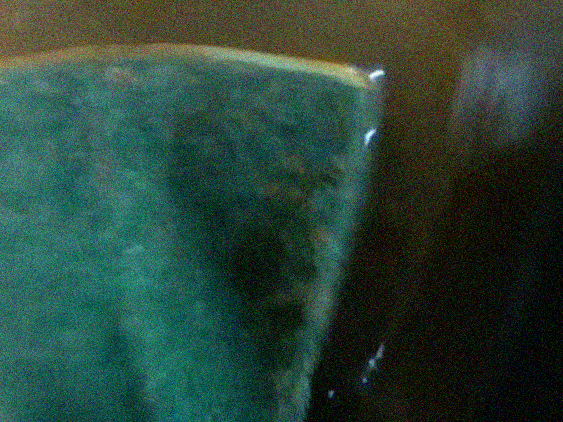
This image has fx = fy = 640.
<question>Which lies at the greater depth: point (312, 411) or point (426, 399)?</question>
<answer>point (426, 399)</answer>
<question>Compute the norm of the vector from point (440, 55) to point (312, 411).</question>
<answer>5.4cm</answer>
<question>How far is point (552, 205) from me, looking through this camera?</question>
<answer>10.6cm</answer>
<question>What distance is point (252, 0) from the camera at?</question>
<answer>8.8cm</answer>
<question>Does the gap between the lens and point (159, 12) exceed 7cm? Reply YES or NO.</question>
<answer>YES</answer>
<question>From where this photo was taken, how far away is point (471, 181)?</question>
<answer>10.3cm</answer>
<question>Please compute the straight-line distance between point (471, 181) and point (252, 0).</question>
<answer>4.4cm</answer>
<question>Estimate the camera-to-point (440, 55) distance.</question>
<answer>9.7cm</answer>
